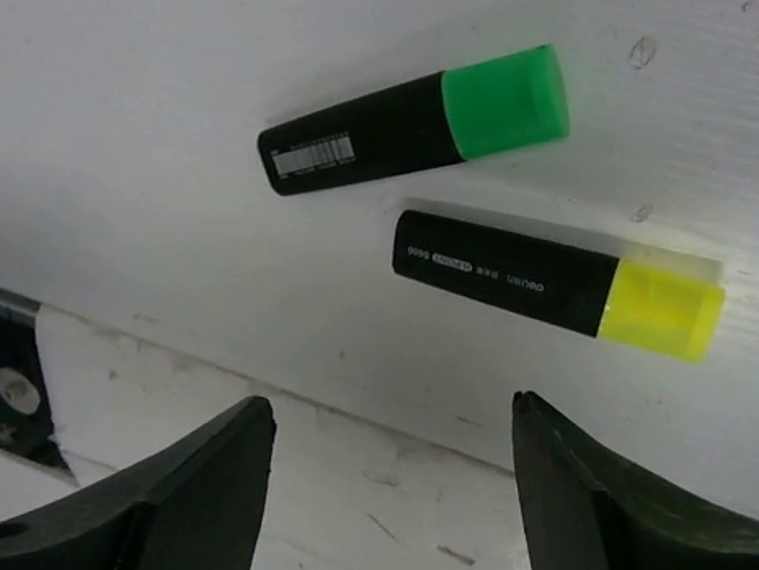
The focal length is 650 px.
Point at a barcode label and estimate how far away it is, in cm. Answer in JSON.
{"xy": [333, 151], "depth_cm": 20.7}
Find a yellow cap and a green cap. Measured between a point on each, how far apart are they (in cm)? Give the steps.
Yellow cap: at (660, 311), depth ≈ 19.2 cm
Green cap: at (503, 105), depth ≈ 18.0 cm
Difference across the image ≈ 7.5 cm
Depth difference = 19.2 − 18.0 = 1.2 cm
Straight-line distance = √(difference across the image² + depth difference²) = √(7.5² + 1.2²) = 7.6 cm
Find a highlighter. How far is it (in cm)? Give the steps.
Pixel: (598, 294)
Opposite edges: (394, 244), (715, 324)
Size in pixels = √((715 − 394)² + (324 − 244)²) = 331 px
Actual size ≈ 10.3 cm
Depth = focal length × actual size / size in pixels = 650 × 10.3 / 331 = 20.2 cm
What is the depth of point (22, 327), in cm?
32.6
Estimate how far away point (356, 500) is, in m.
0.297
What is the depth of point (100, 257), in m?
0.287
